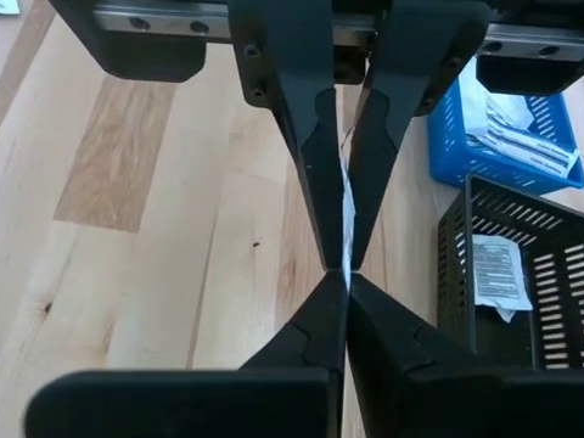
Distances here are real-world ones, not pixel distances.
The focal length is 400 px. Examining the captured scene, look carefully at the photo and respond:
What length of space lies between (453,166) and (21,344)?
11.46 inches

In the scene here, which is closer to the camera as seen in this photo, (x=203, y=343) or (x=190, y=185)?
(x=203, y=343)

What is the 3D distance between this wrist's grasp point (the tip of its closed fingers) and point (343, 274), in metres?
0.005

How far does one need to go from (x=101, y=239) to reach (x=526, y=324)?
0.293m

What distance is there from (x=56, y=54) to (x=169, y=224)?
144 millimetres

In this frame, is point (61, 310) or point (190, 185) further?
point (190, 185)

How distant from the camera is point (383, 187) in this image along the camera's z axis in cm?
12.0

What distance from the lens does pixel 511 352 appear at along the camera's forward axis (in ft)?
0.879

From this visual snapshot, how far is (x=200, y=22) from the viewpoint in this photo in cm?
12.1

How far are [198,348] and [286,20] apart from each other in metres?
0.174

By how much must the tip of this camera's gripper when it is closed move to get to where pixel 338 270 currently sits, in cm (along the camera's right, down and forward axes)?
(-0.2, -0.5, 0.1)

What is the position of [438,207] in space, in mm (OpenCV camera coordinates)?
(117, -9, 308)

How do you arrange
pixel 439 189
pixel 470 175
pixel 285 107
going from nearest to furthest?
pixel 285 107
pixel 470 175
pixel 439 189

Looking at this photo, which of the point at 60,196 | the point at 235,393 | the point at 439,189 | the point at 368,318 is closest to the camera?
the point at 235,393

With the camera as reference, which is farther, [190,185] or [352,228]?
[190,185]

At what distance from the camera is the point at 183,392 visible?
0.035 metres

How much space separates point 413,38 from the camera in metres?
0.108

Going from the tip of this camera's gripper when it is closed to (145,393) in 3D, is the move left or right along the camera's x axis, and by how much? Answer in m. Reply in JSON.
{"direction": "left", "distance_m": 0.028}

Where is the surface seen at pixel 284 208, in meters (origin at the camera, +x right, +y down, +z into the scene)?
(-0.005, -0.007, 0.269)

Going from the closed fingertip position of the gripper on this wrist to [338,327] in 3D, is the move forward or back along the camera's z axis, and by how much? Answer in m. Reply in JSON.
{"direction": "back", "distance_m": 0.036}

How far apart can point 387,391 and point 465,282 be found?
0.184m

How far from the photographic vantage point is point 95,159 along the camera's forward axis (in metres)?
0.246

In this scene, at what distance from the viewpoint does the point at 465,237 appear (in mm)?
241

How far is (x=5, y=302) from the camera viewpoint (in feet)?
0.659

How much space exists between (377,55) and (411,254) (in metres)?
0.196

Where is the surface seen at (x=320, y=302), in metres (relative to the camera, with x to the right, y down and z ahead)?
(0.006, 0.018, 0.085)

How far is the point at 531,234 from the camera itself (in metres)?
0.294
